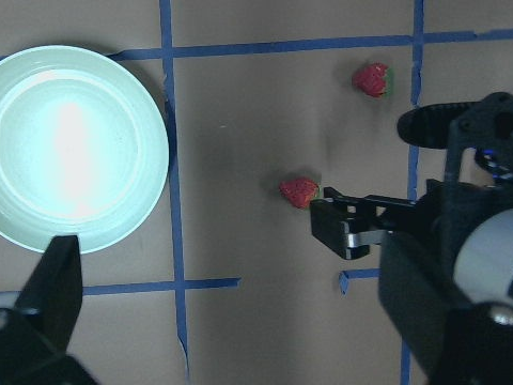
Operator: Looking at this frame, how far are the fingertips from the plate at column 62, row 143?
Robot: 348 mm.
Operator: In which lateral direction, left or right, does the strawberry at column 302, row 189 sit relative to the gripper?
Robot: Right.
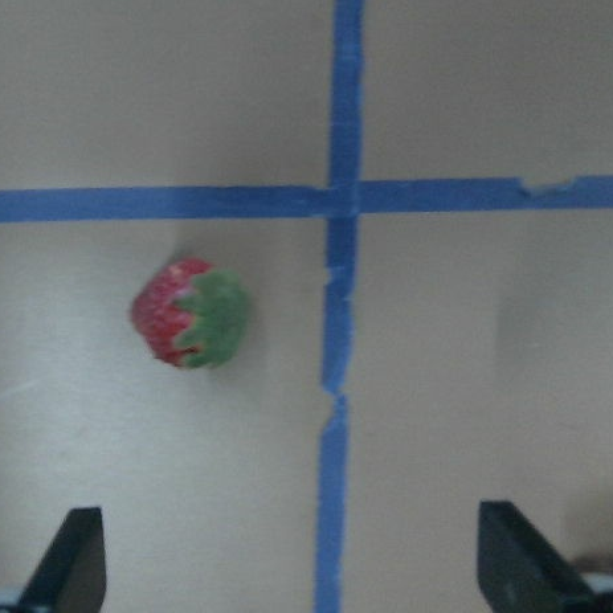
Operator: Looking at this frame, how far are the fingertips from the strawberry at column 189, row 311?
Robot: 60 mm.
